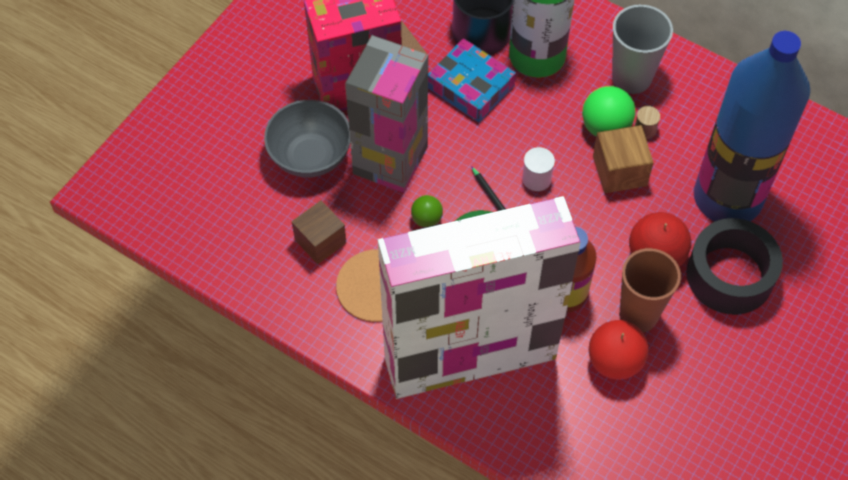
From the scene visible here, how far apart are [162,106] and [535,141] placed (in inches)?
19.07

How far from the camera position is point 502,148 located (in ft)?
5.70

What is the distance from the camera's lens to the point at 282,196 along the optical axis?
1701 millimetres

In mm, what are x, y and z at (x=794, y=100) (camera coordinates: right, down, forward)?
(400, -151, 1472)

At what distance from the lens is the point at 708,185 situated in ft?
5.38

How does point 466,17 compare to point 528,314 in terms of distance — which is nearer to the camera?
point 528,314

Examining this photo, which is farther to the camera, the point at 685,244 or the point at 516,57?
the point at 516,57

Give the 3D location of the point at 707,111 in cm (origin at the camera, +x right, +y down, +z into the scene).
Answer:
(36.7, -16.6, 176.5)

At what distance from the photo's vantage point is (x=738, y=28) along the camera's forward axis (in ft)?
6.61

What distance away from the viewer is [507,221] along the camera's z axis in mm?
1359

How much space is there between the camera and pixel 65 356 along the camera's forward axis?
7.693 ft

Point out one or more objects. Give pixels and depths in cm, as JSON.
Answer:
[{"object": "bowl", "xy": [307, 138], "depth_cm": 173.9}, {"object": "ball", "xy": [426, 211], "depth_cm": 164.8}]

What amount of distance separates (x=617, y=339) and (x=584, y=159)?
288mm

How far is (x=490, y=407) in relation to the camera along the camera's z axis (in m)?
1.56

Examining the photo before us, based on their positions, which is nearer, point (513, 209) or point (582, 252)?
point (513, 209)

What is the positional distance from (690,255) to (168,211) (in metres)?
0.64

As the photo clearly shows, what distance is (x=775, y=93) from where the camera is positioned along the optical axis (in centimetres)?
146.2

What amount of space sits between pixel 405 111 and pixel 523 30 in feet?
0.81
